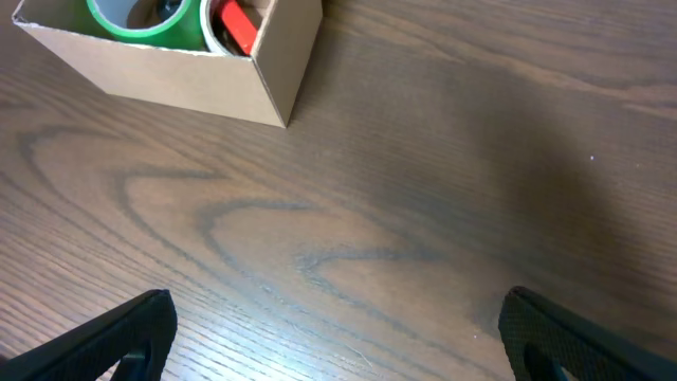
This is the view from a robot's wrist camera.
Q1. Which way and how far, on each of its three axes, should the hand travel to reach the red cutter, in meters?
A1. 0.089 to the left, 0.078 up, 0.268 forward

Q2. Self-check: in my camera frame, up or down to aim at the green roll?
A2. up

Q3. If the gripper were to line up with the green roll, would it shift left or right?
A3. left

